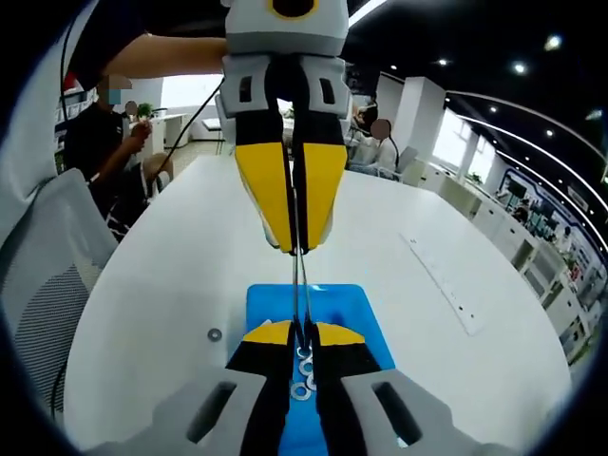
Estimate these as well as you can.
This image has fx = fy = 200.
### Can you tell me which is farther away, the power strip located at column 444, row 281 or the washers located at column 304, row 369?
The power strip

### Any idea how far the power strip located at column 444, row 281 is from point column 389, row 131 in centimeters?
210.1 centimetres

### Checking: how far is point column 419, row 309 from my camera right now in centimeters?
25.9 centimetres

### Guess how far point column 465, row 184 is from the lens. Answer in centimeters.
232.7 centimetres

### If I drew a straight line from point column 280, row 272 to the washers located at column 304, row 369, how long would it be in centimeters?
14.0 centimetres

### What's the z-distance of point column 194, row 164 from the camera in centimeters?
56.7 centimetres

